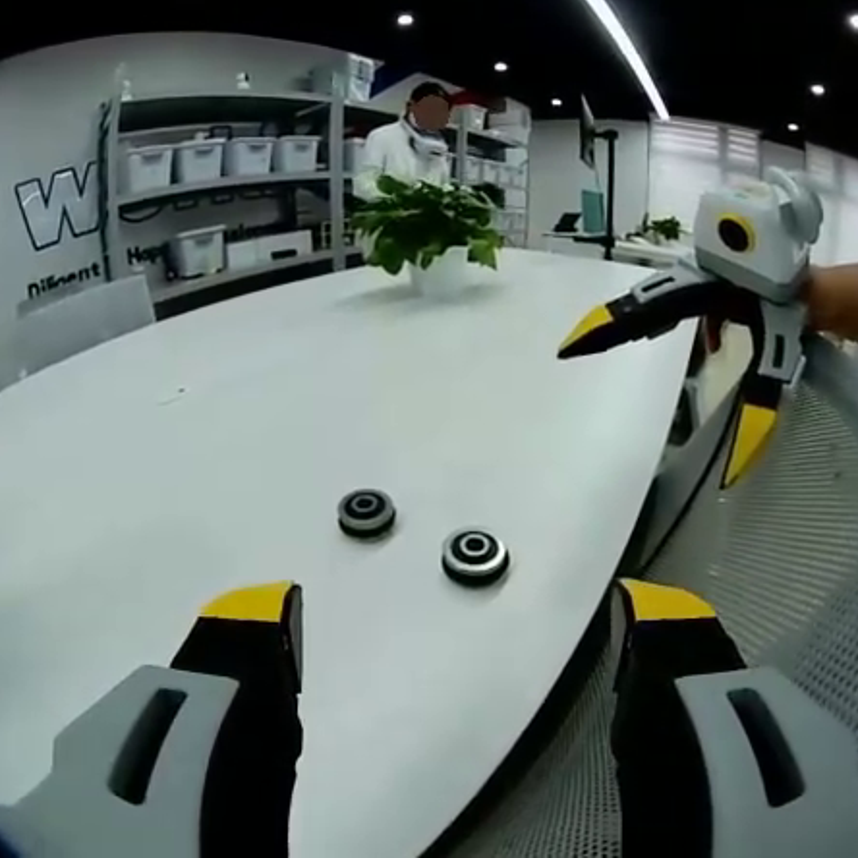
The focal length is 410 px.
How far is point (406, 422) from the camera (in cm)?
43.3
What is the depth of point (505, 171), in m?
3.999
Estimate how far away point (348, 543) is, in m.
0.275
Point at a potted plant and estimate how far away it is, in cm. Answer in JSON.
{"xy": [429, 228], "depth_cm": 86.4}
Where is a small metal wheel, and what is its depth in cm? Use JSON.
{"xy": [476, 557], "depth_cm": 24.7}
